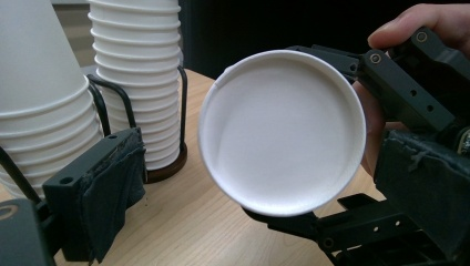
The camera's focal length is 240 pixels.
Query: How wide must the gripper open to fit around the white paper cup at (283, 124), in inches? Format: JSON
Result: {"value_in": 2.7}
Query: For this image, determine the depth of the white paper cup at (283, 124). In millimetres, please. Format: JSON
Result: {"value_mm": 105}
